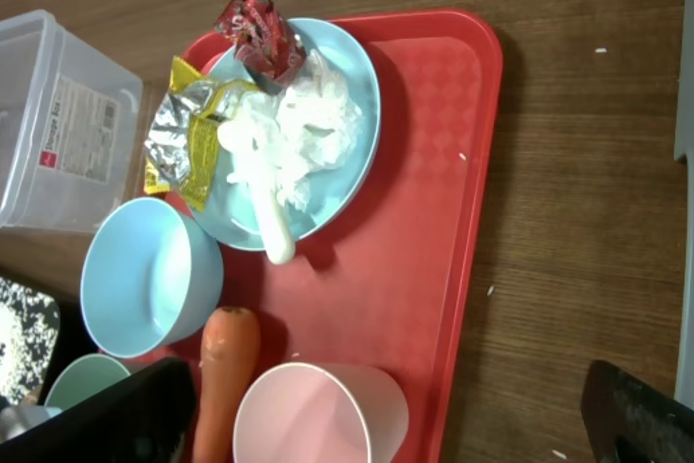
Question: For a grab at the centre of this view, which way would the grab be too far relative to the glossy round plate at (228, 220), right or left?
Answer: Right

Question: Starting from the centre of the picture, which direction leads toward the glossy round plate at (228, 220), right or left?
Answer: Left

